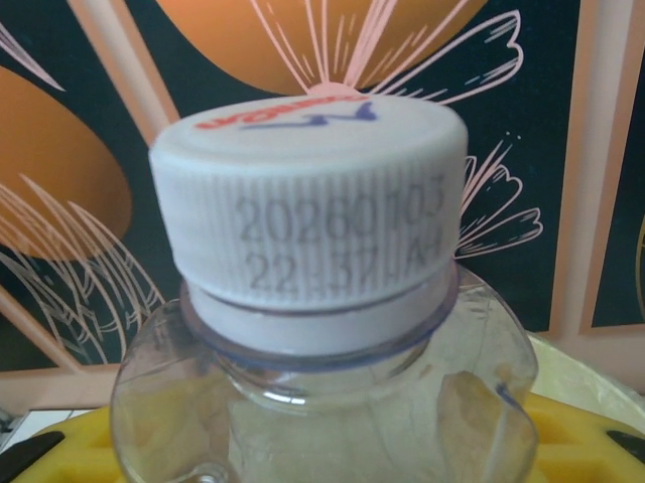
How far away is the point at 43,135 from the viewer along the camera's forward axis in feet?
1.207

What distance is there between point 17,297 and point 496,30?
0.623m

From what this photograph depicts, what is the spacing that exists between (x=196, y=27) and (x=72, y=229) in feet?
0.899

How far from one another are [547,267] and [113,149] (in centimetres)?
43.4

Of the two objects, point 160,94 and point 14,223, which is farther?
point 14,223

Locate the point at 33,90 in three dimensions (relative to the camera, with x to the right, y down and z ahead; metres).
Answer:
(-0.250, -0.135, 0.342)

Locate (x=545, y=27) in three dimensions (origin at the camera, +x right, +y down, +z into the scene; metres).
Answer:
(0.153, -0.150, 0.270)

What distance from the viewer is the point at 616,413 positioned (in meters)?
0.206

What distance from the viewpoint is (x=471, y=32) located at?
277mm

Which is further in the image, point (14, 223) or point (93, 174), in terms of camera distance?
point (14, 223)

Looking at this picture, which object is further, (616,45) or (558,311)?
(558,311)

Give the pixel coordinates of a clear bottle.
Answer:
[323,403]

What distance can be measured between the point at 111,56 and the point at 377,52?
0.212m

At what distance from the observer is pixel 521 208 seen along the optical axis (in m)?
0.357

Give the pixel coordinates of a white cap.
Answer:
(307, 216)

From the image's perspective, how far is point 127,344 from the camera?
56.1 centimetres

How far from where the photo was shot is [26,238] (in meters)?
0.455

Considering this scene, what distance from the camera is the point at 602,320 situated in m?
0.428

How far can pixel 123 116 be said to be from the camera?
1.139 feet
